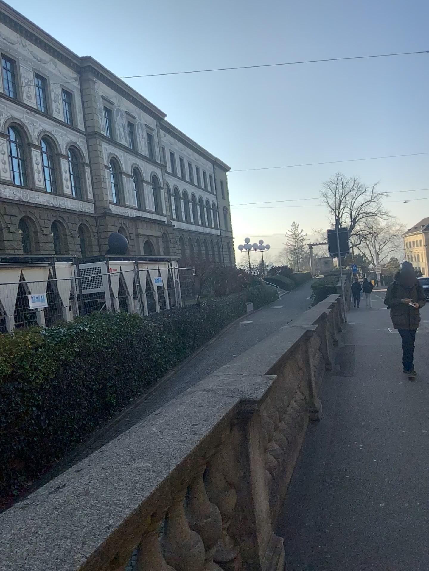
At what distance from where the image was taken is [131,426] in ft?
5.85

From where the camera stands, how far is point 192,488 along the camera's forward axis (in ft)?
6.29

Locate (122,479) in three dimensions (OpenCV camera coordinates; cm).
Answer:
(-24, 54, 128)

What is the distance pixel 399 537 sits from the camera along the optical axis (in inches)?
113

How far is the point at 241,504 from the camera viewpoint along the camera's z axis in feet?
7.56

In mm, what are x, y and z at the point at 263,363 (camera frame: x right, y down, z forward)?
(337, 567, 3188)

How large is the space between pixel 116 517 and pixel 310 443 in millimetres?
3848

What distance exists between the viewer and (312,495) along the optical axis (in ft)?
11.3

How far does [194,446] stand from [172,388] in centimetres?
84

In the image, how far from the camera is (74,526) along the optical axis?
1045 mm

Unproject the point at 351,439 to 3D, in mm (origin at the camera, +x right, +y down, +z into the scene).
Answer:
(1354, 1582, 4684)

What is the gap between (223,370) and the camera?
2824 millimetres

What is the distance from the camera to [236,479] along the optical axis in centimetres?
232

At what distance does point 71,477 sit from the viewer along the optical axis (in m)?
1.31
